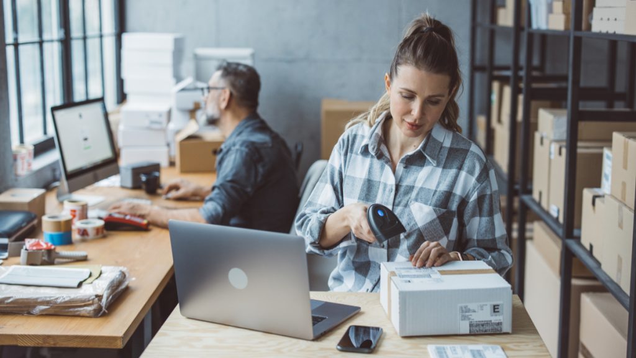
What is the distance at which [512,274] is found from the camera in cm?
436

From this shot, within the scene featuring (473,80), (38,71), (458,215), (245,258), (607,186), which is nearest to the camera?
(245,258)

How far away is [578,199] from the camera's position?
301 cm

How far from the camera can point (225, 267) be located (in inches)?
68.0

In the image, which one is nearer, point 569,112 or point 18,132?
point 569,112

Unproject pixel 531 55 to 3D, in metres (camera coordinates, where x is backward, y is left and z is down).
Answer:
(-3.56, -1.02, -0.59)

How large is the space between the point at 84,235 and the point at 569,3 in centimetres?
218

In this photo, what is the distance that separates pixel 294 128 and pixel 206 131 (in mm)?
1158

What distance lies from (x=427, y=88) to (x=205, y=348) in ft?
2.87

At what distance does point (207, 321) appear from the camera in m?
1.81

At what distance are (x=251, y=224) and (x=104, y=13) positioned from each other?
266cm

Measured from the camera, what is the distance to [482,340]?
1.70 metres

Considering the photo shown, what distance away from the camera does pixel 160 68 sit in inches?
187

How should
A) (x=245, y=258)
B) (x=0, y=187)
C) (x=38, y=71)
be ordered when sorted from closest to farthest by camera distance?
1. (x=245, y=258)
2. (x=0, y=187)
3. (x=38, y=71)

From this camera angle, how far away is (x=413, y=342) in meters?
1.70

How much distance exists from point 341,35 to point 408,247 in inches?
133

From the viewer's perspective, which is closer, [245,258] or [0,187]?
[245,258]

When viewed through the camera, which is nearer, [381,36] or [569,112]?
[569,112]

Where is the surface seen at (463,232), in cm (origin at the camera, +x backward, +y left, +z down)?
(-209, -41, 15)

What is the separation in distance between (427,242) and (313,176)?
4.78ft

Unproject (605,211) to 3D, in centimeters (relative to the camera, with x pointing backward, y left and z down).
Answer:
(-255, -98, 11)

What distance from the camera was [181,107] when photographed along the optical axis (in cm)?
438

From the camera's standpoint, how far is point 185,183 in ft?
12.0
